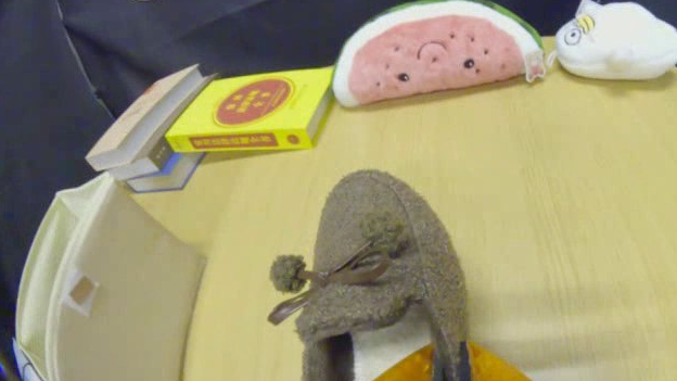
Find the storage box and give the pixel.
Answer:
(116,315)

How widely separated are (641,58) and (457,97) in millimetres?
275

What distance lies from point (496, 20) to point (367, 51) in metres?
0.18

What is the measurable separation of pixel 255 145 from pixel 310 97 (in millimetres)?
117

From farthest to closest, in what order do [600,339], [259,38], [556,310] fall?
1. [259,38]
2. [556,310]
3. [600,339]

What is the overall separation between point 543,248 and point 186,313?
0.39 metres

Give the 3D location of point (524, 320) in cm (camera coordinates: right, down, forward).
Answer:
(13.4, 11.7, 22.2)

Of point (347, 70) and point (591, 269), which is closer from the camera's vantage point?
point (591, 269)

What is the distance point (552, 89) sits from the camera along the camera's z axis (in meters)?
0.41

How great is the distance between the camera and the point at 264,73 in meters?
0.85

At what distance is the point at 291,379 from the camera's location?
0.26 meters

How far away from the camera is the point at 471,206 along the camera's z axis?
0.32m

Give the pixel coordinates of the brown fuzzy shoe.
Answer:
[383,274]

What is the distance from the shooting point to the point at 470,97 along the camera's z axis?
1.505 feet

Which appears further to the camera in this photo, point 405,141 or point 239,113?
point 239,113

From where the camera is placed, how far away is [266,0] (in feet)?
2.29

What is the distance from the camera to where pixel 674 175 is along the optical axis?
0.24m

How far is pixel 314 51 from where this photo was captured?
78.2 cm

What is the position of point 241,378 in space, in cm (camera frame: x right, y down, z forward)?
(-11.3, 19.6, 27.9)
